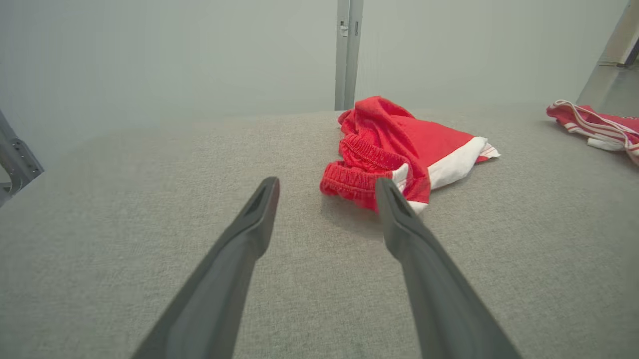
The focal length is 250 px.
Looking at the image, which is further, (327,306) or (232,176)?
(232,176)

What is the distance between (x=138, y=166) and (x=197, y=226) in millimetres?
150

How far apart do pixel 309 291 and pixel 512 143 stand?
0.363m

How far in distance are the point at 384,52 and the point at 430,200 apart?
595 millimetres

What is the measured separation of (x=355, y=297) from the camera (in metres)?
0.178

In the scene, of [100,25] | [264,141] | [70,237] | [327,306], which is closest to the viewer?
[327,306]

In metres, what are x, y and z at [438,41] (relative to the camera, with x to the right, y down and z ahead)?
(0.345, -0.385, 0.698)

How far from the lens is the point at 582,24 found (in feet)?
2.293

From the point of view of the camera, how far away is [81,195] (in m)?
0.259

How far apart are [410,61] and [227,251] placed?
804 millimetres

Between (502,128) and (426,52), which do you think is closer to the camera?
(502,128)

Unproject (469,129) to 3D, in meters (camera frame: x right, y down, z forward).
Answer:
(0.241, -0.070, 0.388)

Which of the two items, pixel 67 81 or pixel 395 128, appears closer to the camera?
pixel 395 128

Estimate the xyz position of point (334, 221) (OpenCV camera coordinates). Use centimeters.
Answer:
(1.4, 4.6, 22.9)

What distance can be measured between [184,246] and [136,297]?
0.048m

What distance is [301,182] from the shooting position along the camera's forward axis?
272 millimetres

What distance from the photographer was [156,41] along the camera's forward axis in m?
0.565

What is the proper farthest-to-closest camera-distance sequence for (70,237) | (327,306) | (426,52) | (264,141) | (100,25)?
(426,52) → (100,25) → (264,141) → (70,237) → (327,306)

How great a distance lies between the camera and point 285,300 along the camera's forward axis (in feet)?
0.574

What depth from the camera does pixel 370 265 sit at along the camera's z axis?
19.7 cm

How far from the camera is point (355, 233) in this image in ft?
0.721

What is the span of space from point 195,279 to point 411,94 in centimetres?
84.8

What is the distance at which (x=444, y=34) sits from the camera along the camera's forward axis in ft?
2.259
